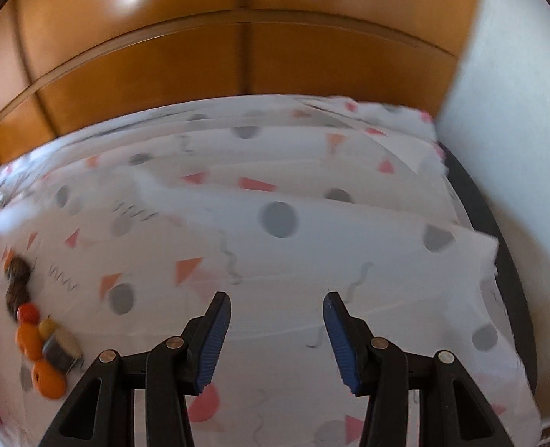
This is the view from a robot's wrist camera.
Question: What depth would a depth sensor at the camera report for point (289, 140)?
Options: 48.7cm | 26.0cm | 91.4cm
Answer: 26.0cm

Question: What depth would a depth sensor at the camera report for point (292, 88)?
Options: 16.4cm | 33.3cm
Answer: 33.3cm

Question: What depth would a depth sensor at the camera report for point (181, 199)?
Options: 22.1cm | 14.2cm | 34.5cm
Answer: 22.1cm

